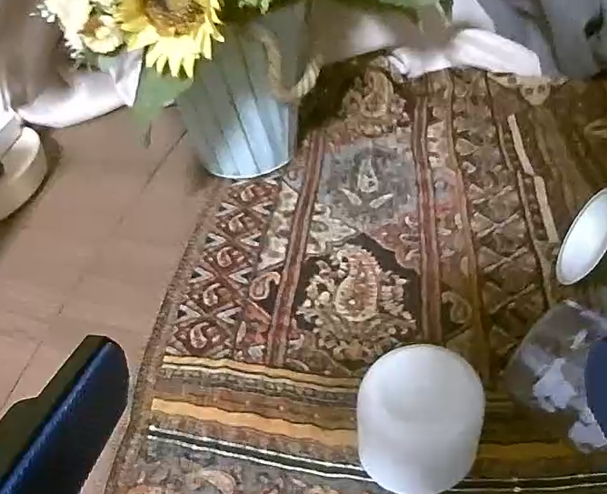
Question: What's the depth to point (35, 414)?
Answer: About 8.5 centimetres from the camera.

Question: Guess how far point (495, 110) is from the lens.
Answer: Its depth is about 56.6 centimetres.

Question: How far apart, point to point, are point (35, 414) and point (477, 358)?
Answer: Looks like 30.3 centimetres.

